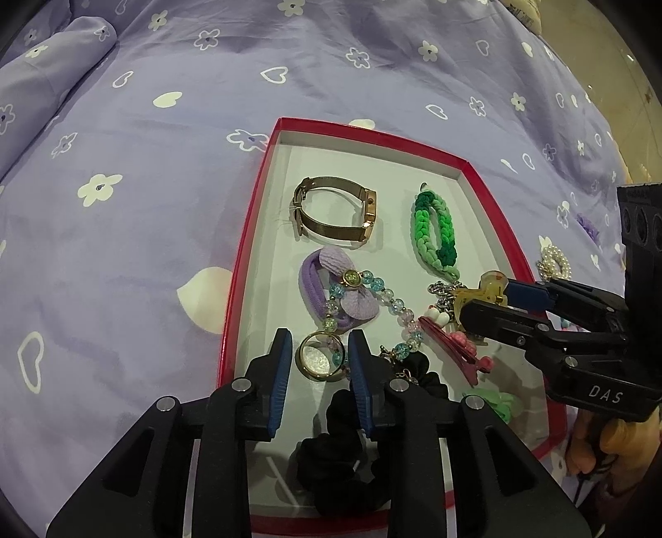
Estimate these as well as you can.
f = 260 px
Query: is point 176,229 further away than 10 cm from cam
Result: yes
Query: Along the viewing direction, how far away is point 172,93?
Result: Estimated at 21.9 cm.
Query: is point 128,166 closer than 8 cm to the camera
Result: no
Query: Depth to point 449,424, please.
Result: That's 6.1 cm.
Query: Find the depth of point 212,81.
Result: About 23.8 cm from the camera.
